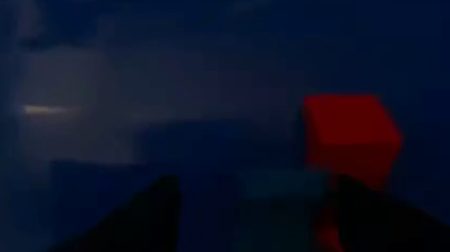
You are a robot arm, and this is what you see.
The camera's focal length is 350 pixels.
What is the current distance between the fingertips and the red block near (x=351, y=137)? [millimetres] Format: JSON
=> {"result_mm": 37}
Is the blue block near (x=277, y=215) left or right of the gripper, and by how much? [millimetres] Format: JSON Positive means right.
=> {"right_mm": 7}
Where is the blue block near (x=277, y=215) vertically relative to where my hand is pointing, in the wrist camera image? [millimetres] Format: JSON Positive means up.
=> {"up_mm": -7}
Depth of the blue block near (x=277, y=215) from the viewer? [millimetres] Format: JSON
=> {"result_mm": 108}
